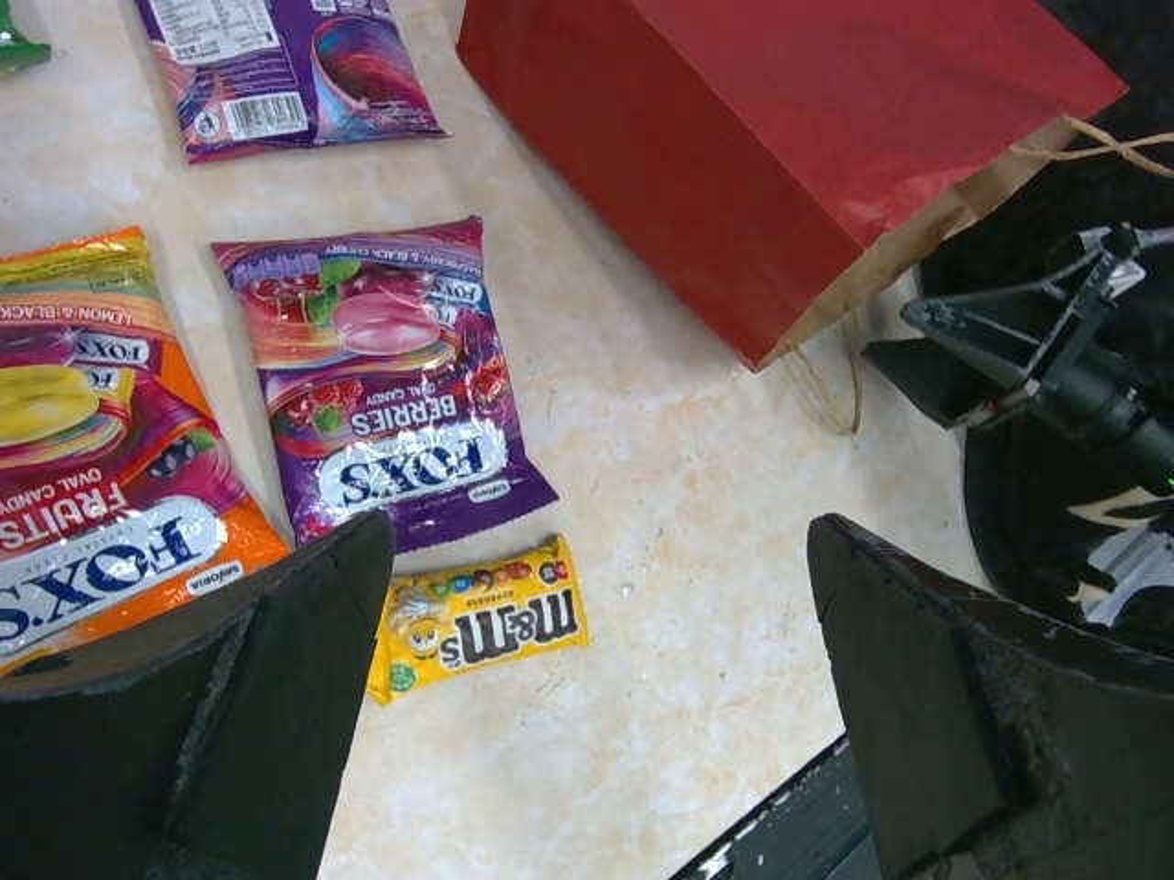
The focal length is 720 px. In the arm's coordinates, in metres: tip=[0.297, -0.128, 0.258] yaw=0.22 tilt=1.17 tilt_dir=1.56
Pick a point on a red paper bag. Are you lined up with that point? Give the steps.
Red paper bag: pixel (780, 151)
Going straight down, the gripper lands at: (381, 582)
Gap right in the picture ≈ 0.124 m
Gap up in the picture ≈ 0.177 m
Picture right, in the arm's axes = (cos(yaw), sin(yaw)) = (cos(0.22), sin(0.22)) = (0.976, 0.218)
Picture up, in the arm's axes = (-sin(yaw), cos(yaw)) = (-0.218, 0.976)
Move = gap right × picture right + gap up × picture up = 0.124 × (0.976, 0.218) + 0.177 × (-0.218, 0.976) = (0.082, 0.200) m
Goal = tip + move = (0.297, -0.128) + (0.082, 0.200) = (0.379, 0.072) m
Length of the move = √(0.082² + 0.200²) = 0.216 m
Lined up (within 0.02 m)? 0.216 ≥ 0.02, so no
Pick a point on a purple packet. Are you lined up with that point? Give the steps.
Purple packet: pixel (263, 74)
Going straight down, the gripper lands at: (381, 582)
Gap right in the picture ≈ -0.081 m
Gap up in the picture ≈ 0.238 m
Picture right, in the arm's axes = (cos(yaw), sin(yaw)) = (cos(0.22), sin(0.22)) = (0.976, 0.218)
Picture up, in the arm's axes = (-sin(yaw), cos(yaw)) = (-0.218, 0.976)
Move = gap right × picture right + gap up × picture up = -0.081 × (0.976, 0.218) + 0.238 × (-0.218, 0.976) = (-0.131, 0.215) m
Goal = tip + move = (0.297, -0.128) + (-0.131, 0.215) = (0.166, 0.087) m
Length of the move = √((-0.131)² + 0.215²) = 0.252 m
Lined up (within 0.02 m)? 0.252 ≥ 0.02, so no
